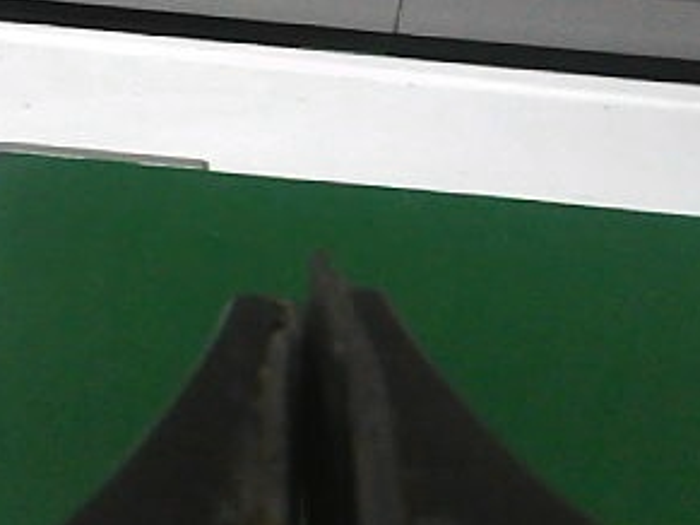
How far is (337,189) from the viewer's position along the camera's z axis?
1.355 ft

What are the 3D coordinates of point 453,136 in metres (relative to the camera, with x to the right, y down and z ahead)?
(0.049, -0.059, 0.553)

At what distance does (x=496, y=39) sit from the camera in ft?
1.947

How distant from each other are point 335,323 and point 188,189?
0.970ft

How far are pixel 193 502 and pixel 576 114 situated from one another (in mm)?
517

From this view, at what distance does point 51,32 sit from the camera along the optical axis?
56.3cm

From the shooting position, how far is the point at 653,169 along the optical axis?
1.818ft

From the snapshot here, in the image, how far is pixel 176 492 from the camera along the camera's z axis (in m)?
0.083

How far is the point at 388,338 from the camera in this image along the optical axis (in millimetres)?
110

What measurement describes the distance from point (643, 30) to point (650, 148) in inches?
2.64

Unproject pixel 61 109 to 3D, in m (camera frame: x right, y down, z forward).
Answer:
(-0.131, -0.068, 0.525)

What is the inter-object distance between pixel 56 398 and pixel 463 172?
250mm

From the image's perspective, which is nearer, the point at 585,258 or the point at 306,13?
the point at 585,258

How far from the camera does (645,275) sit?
1.331 ft

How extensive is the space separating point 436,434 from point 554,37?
0.525 meters

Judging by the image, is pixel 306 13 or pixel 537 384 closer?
pixel 537 384

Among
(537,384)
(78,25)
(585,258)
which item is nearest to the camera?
(537,384)

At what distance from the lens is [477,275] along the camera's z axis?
1.293 feet

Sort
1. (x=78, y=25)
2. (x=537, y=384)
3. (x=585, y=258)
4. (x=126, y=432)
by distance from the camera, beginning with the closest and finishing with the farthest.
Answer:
(x=126, y=432) < (x=537, y=384) < (x=585, y=258) < (x=78, y=25)

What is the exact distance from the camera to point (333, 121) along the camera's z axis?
0.547 meters

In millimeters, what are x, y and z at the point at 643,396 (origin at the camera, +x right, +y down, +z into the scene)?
(88, 39, 370)

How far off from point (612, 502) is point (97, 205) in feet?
0.602

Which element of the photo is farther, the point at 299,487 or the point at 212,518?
the point at 299,487
